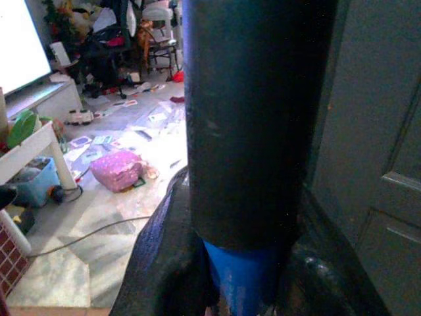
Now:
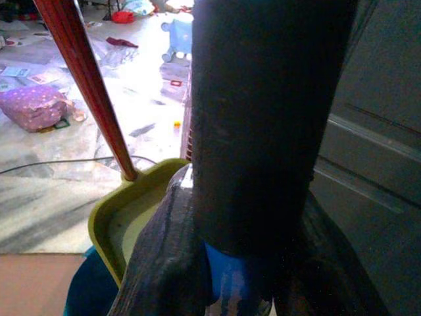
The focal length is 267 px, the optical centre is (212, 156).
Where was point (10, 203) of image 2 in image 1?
[103, 259]
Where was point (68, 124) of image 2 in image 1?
[144, 182]
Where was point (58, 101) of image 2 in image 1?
[136, 163]
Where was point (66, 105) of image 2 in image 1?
[141, 165]
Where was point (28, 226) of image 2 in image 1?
[118, 281]
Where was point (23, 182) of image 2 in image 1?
[112, 239]
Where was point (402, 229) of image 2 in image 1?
out of view
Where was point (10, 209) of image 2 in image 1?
[103, 264]
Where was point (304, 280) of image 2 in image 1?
on the gripper
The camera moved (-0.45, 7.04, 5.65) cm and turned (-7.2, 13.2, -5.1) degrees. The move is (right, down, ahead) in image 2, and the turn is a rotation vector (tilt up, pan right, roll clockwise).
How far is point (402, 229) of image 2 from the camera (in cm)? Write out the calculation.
Same point in image 1: out of view, so can't triangulate
Depth ≈ 50.5 cm
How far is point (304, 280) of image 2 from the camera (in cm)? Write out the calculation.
Same point in image 1: it moves with the camera, so can't triangulate
Depth ≈ 5.8 cm
